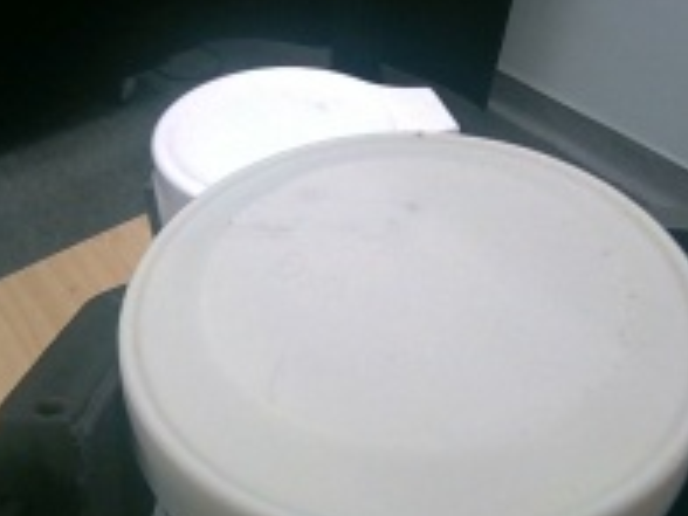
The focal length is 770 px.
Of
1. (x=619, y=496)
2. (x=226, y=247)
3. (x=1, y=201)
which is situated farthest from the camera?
(x=1, y=201)

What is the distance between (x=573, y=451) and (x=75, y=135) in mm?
1809

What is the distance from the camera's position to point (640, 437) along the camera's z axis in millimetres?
68

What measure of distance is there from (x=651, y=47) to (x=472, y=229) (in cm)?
164.2

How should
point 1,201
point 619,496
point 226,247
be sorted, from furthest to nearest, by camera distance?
point 1,201 > point 226,247 > point 619,496

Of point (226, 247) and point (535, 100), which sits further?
point (535, 100)

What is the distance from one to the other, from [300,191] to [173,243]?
16 millimetres

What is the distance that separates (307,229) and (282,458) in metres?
0.029

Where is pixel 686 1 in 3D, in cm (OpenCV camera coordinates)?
(63.8, -47.8, 145.3)

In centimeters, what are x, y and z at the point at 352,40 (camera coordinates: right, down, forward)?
(1.8, -47.7, 169.5)

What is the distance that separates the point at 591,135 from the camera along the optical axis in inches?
69.30

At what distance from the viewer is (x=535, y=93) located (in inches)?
72.66

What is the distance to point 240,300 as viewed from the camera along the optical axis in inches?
3.10

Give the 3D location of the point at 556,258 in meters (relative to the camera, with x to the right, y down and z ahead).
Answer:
(0.023, 0.000, 0.083)

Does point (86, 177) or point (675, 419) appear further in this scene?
point (86, 177)

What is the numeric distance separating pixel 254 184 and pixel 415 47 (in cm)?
172.8

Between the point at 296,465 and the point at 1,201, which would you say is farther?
the point at 1,201

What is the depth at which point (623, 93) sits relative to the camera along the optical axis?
1658 millimetres

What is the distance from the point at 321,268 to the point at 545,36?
1.815 meters

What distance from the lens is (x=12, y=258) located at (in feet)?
4.680

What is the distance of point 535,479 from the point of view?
2.54 inches

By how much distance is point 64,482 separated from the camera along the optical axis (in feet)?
0.235

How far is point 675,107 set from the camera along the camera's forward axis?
5.144 feet
